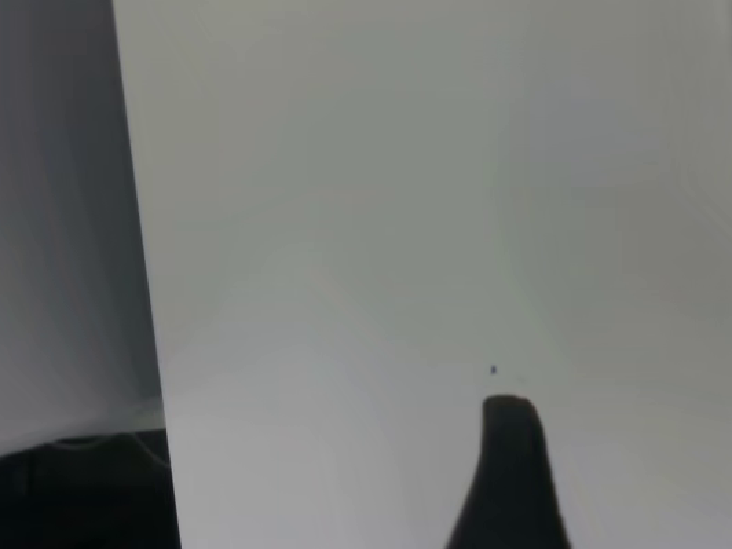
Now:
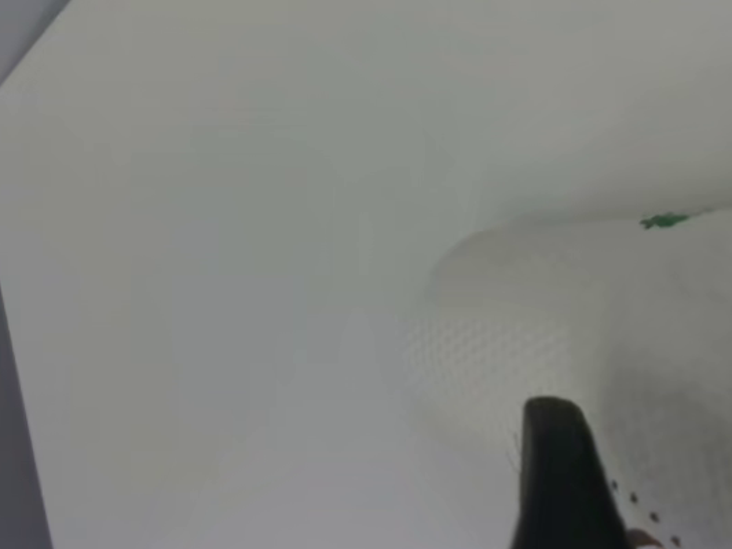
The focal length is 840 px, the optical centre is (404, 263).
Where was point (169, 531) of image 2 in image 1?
[304, 202]
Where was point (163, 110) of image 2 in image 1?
out of view
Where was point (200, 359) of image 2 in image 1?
[371, 58]
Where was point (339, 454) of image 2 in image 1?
[515, 133]
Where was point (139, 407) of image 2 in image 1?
[284, 98]
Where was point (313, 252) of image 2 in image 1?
out of view
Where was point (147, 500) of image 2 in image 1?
[280, 177]
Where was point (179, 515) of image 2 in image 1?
[319, 188]
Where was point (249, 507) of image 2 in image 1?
[407, 177]
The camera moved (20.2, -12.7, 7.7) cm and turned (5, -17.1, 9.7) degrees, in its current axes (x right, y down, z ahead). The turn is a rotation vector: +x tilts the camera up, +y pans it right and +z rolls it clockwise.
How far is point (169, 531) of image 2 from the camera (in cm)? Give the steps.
Same point in image 1: (304, 202)
Lens distortion: small
Without the rotation = (304, 202) rotated by (-5, 17.1, -9.7) degrees = (553, 272)
Parallax in x = 553 - 169 = 384 px
Pixels from centre = 553 - 404 = 149 px
Depth = (focal length * move right - pixels from centre * move ahead) / parallax = (840 * 20.2 - 149 * 7.7) / 384 = (16968 - 1147.3) / 384 = 15820.7 / 384 = 41.2 cm
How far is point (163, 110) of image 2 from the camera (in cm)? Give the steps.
Same point in image 1: out of view, so can't triangulate
Depth ~ 40.2 cm
